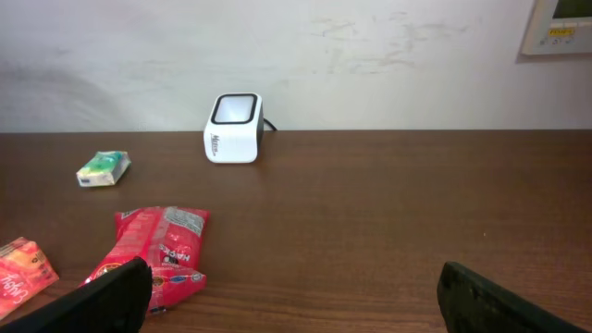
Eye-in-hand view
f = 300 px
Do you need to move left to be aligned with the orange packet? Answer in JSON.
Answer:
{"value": true}
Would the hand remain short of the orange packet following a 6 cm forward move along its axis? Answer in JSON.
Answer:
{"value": true}
